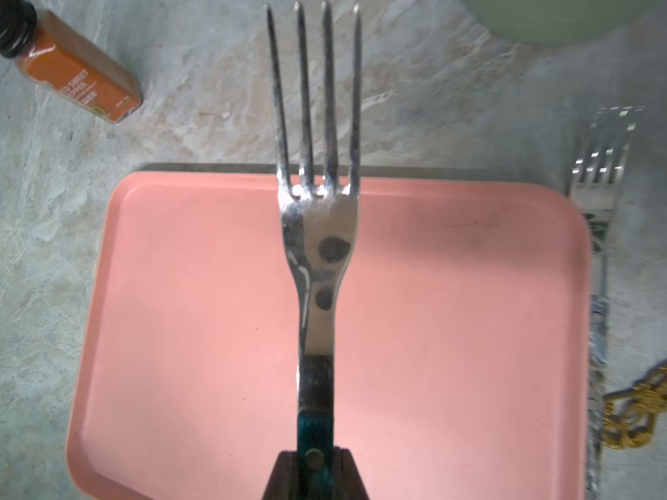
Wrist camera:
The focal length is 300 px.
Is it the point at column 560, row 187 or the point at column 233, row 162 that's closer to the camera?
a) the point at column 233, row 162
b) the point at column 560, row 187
b) the point at column 560, row 187
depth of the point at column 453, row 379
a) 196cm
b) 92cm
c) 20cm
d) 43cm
c) 20cm
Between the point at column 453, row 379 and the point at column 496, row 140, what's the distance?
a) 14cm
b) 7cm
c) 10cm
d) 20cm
a) 14cm
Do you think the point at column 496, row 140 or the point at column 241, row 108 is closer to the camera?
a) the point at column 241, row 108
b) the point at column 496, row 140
b) the point at column 496, row 140
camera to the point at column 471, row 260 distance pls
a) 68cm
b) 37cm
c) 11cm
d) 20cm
d) 20cm
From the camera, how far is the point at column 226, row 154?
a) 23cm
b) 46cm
a) 23cm
